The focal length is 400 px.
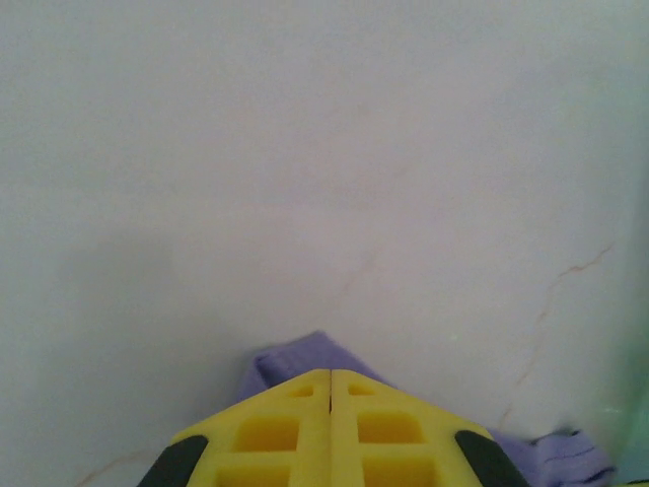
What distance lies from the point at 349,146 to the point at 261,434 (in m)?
0.129

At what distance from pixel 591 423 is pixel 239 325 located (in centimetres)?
22.9

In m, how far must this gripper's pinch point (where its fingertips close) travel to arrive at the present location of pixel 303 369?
0.066

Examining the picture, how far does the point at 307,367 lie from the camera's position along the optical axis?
15.8cm

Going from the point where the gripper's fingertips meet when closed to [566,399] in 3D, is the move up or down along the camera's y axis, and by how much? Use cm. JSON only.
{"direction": "down", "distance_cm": 5.7}

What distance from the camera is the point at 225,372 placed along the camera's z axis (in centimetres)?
14.6

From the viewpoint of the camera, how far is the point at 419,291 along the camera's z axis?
18.7 cm

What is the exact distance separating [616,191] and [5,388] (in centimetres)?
33.5

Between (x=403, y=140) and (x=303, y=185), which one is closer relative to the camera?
(x=303, y=185)

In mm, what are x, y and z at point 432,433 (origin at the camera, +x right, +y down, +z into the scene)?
(17, 30, 63)

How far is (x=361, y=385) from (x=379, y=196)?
0.111 meters

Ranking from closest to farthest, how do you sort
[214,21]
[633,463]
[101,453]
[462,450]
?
[462,450] → [101,453] → [214,21] → [633,463]

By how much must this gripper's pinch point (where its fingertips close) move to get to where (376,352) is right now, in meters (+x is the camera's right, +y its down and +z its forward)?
(0.021, 0.013, 0.082)

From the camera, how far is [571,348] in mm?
236

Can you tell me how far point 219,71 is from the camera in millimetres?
150

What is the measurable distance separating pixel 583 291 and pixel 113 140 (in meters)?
0.264

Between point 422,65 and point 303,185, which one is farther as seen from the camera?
point 422,65

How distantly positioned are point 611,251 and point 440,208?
148mm

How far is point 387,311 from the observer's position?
179mm

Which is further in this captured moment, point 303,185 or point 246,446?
point 303,185

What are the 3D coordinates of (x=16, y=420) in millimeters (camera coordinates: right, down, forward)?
(-92, 53, 118)

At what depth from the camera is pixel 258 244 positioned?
153mm

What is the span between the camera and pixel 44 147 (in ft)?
0.407

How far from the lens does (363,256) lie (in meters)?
0.174

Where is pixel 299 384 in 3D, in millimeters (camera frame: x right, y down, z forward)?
(-5, 29, 83)

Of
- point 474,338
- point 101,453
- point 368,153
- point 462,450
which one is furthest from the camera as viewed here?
point 474,338

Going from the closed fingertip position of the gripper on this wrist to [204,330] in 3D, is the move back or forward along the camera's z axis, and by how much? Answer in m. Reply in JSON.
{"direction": "forward", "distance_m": 0.050}
